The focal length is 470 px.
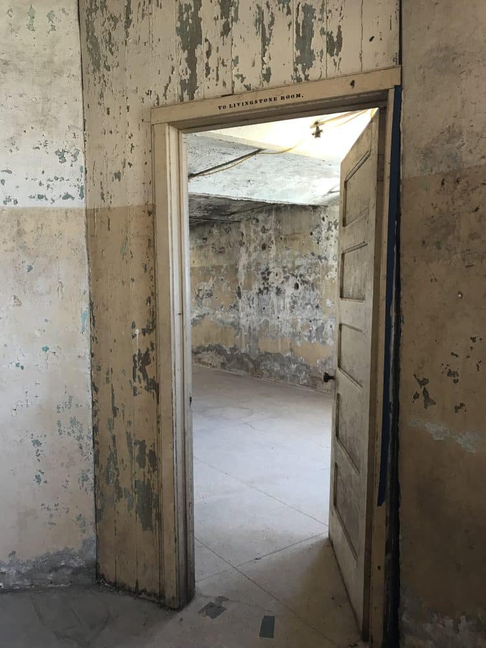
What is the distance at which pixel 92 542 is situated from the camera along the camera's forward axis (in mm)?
2234

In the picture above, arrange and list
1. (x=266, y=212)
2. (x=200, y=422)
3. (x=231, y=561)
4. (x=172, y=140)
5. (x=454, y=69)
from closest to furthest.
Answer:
1. (x=454, y=69)
2. (x=172, y=140)
3. (x=231, y=561)
4. (x=200, y=422)
5. (x=266, y=212)

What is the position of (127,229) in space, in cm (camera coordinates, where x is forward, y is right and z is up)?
(203, -50, 41)

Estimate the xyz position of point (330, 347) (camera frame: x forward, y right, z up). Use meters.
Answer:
(6.00, 1.11, -0.29)

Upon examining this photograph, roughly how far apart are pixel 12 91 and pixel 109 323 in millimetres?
1107

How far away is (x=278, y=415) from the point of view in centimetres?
517

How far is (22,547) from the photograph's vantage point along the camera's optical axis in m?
2.21

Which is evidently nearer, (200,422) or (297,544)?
(297,544)

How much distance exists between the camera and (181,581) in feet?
6.79

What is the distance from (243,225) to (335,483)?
17.3ft

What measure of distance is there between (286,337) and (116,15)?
16.3ft

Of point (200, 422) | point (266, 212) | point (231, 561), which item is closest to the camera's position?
point (231, 561)

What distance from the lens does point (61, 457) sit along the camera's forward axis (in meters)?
2.20

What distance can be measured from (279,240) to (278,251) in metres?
0.16

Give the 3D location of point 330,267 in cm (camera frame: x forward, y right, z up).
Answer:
(596, 110, 71)

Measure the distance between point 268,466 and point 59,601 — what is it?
1.92 meters

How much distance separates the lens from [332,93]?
171cm

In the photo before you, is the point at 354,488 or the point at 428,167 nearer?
the point at 428,167

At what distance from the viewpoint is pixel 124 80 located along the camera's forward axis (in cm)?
200

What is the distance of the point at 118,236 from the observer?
2.05m

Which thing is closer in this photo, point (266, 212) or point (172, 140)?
point (172, 140)

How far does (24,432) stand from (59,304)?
24.3 inches

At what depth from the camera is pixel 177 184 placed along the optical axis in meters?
1.98
